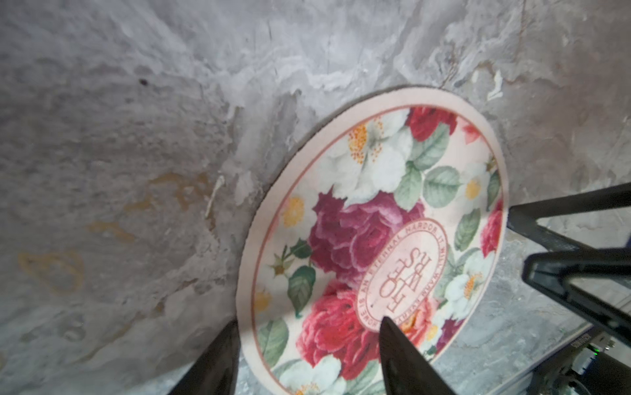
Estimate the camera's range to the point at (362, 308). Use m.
0.118

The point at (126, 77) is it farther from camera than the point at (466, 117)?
No.

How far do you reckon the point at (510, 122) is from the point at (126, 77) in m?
0.179

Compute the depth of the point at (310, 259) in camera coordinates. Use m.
0.097

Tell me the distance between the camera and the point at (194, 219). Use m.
0.077

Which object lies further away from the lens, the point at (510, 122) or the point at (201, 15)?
point at (510, 122)

